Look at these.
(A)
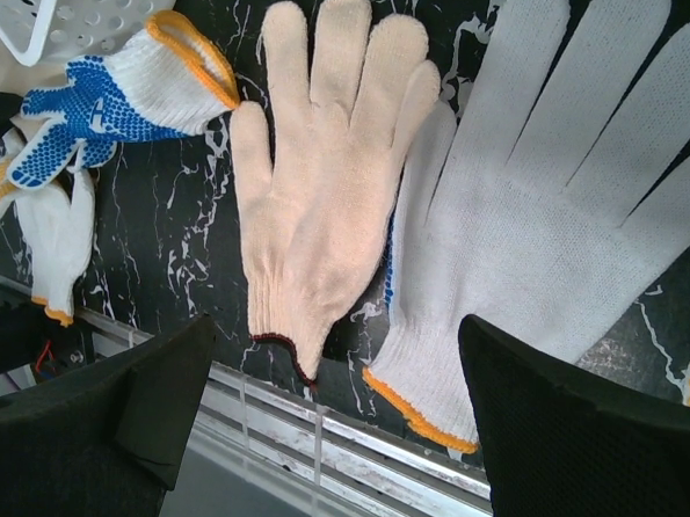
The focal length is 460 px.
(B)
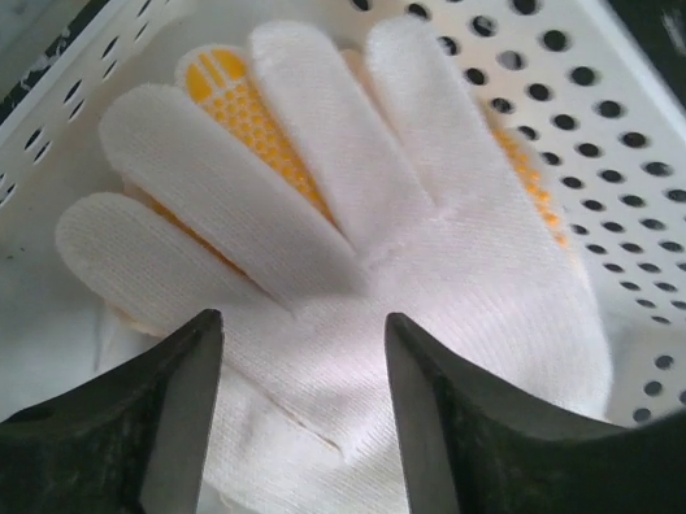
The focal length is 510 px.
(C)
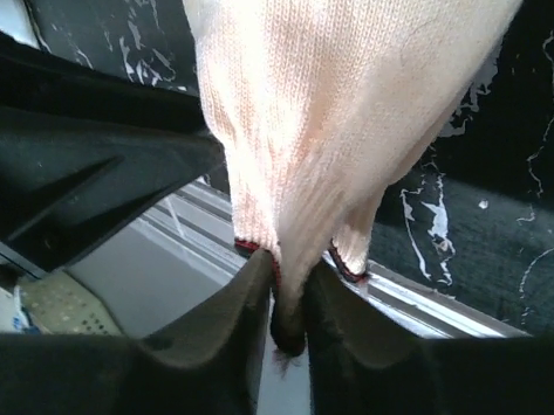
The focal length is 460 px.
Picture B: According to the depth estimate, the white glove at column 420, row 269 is 6.3in from the camera.
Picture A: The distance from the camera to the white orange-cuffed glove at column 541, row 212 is 8.0in.
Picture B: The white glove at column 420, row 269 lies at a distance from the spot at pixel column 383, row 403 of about 1.9in.
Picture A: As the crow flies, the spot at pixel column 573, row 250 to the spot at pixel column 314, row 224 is 5.4in.
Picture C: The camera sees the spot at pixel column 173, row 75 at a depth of 8.9in.
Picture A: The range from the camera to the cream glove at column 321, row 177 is 10.3in.
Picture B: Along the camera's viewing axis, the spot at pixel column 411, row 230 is 6.2in out.
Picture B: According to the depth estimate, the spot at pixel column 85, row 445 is 2.3in from the camera.
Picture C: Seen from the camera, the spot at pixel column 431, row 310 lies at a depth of 7.8in.
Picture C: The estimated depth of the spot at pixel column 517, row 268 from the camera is 6.0in.
